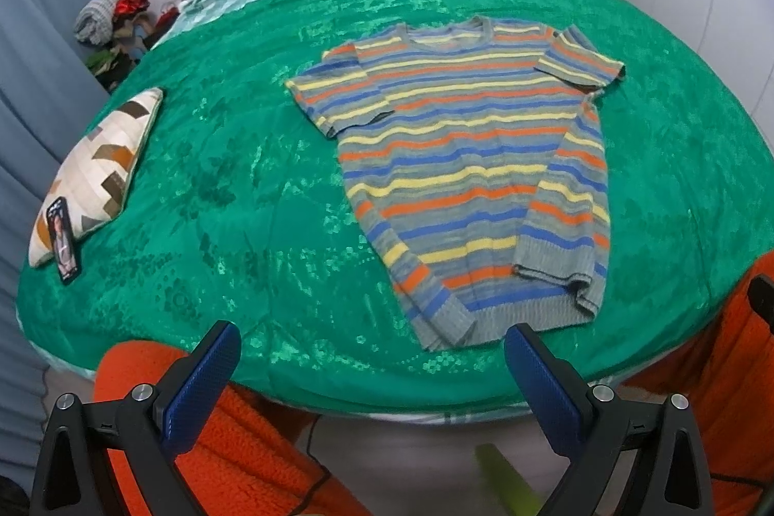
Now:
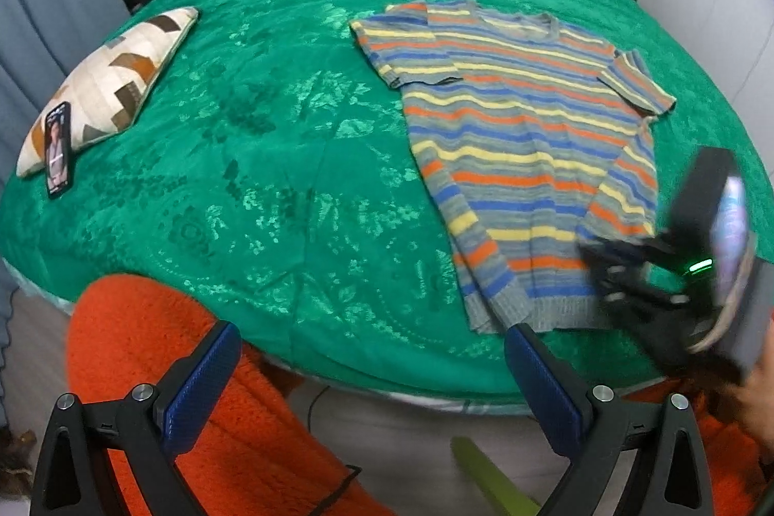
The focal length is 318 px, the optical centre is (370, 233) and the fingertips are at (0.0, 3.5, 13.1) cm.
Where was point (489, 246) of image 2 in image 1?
[420, 272]
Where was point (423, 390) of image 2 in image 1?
[394, 408]
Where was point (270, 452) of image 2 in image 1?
[253, 468]
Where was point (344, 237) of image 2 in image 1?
[298, 286]
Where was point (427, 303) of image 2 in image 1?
[378, 331]
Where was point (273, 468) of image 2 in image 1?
[249, 479]
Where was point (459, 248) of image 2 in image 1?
[395, 278]
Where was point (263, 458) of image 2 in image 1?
[242, 471]
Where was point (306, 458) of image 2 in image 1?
[285, 472]
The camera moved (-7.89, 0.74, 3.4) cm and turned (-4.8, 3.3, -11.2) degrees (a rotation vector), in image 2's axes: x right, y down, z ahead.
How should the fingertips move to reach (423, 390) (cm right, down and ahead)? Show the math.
Match in image 1: (394, 408)
Lens distortion: too large to triangulate
Depth by eye ≈ 27.7 cm
Right of the camera ≈ 5.1 cm
Down from the camera ≈ 15.2 cm
From the fingertips = (right, down, depth) - fingertips = (5.1, 15.2, 27.7) - (0.0, 3.5, 13.1) = (5.1, 11.7, 14.6) cm
Between the fingers? no
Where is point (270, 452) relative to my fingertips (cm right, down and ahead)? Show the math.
Match in image 1: (253, 468)
Lens distortion: too large to triangulate
Depth by eye ≈ 18.9 cm
Right of the camera ≈ -7.5 cm
Down from the camera ≈ 16.5 cm
From the fingertips = (right, down, depth) - fingertips = (-7.5, 16.5, 18.9) - (0.0, 3.5, 13.1) = (-7.5, 13.0, 5.8) cm
Between the fingers? no
